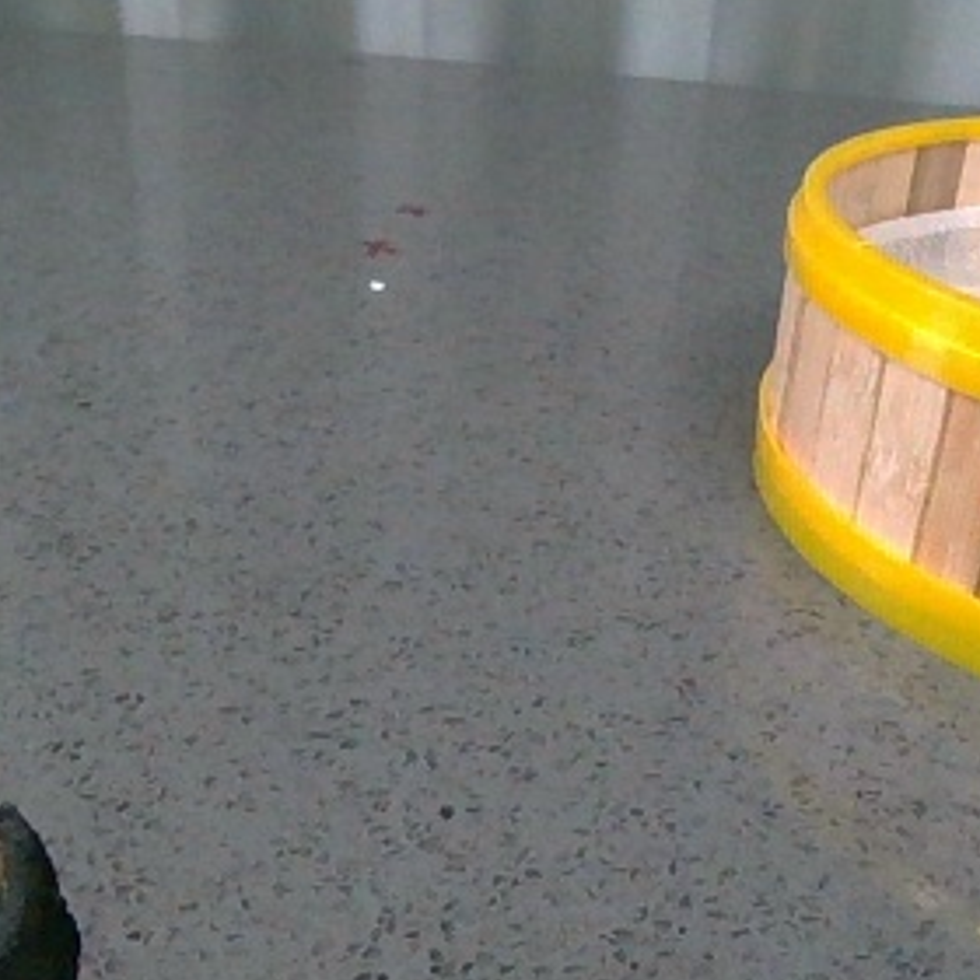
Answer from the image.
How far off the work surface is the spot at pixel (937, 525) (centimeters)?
2.5
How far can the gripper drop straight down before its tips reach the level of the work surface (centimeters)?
7.1
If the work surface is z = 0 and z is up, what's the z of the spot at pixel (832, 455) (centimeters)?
2.6
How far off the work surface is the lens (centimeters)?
14.3
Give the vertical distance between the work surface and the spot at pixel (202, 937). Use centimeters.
0.0
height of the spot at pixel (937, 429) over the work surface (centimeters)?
4.3
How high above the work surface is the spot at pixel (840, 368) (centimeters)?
4.4
